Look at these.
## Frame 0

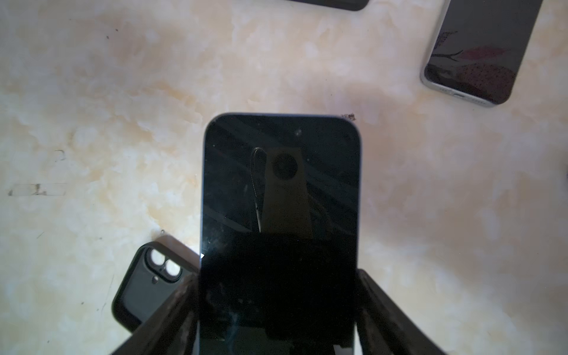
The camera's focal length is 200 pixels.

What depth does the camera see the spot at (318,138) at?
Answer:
0.088 m
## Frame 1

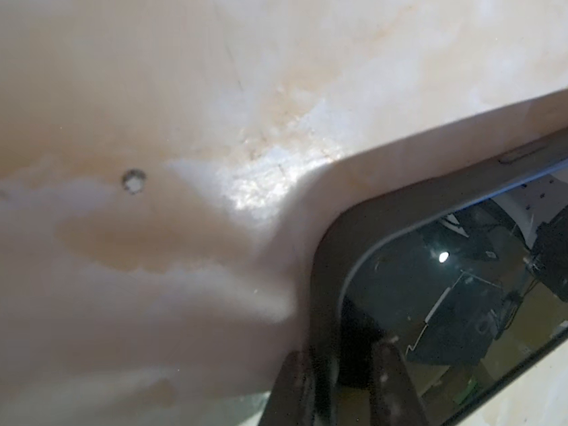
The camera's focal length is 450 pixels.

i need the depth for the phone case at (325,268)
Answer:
0.092 m
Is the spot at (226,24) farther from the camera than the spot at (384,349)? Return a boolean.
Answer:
False
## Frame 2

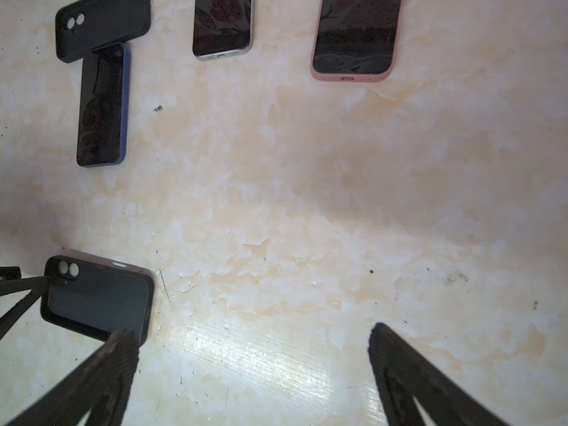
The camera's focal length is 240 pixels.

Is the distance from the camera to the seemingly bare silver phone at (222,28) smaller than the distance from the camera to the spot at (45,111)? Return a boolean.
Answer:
True
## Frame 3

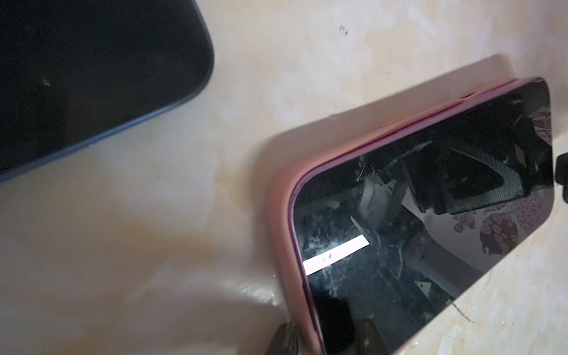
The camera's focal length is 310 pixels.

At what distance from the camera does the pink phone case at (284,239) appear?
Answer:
0.088 m
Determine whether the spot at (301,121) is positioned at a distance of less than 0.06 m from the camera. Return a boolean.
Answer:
False
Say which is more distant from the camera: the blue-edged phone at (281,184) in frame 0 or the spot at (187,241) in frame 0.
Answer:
The spot at (187,241) in frame 0
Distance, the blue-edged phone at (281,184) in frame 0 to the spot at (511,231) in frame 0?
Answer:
0.209 m
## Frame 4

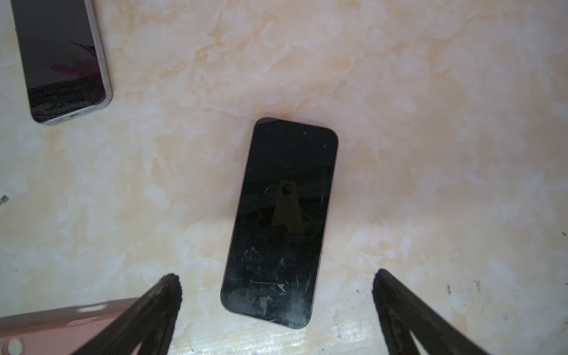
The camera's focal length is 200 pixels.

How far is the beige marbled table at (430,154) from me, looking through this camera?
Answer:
0.165 m
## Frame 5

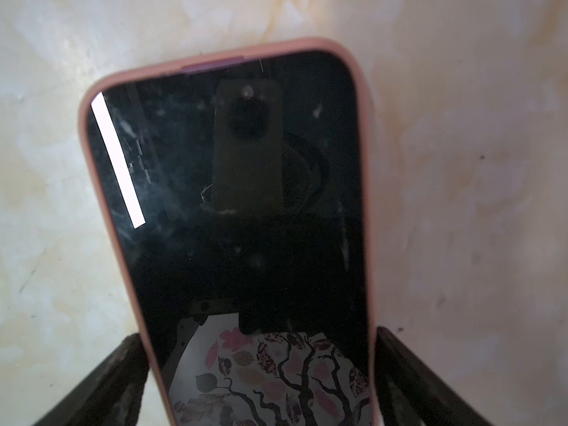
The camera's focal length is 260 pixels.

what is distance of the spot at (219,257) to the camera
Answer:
0.077 m
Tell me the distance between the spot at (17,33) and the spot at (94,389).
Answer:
0.091 m
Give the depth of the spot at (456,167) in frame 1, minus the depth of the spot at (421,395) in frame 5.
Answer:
0.031 m
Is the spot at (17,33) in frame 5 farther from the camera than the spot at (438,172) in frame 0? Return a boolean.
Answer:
False
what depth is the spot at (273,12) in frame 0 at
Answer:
0.202 m
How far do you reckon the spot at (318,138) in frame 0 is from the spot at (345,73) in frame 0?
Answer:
0.133 m
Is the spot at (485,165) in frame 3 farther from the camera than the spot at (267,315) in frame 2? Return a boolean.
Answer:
False
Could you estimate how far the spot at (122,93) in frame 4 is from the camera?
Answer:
0.183 m
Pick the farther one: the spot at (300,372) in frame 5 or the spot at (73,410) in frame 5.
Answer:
The spot at (300,372) in frame 5
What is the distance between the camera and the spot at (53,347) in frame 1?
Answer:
0.077 m
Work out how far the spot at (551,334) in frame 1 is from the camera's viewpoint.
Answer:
0.140 m
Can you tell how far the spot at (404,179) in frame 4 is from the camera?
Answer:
0.164 m
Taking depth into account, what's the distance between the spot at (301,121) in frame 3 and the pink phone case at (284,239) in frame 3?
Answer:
0.034 m
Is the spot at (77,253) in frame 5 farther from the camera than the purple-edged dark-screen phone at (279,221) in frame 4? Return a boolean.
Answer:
False
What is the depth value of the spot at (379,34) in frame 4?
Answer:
0.180 m
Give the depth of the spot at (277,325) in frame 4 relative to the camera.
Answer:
0.156 m
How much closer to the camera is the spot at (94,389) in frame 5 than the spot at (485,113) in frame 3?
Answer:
0.051 m
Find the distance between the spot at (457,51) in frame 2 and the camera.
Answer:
0.225 m
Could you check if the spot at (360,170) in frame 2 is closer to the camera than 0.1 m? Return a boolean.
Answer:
False
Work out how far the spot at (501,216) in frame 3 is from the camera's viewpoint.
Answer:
0.128 m
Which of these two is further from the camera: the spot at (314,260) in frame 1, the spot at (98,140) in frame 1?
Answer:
The spot at (314,260) in frame 1
